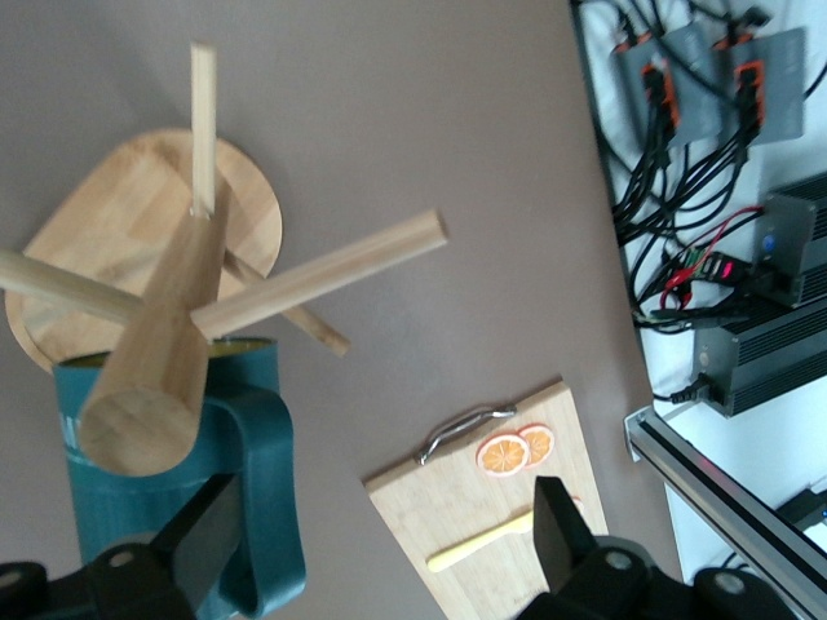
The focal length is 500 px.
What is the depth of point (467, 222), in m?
0.431
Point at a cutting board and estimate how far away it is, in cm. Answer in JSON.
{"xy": [437, 503], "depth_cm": 54.0}
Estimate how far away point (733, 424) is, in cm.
68.6
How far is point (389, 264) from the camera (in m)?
0.115
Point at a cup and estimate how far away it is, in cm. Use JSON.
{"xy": [246, 433], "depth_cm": 15.4}
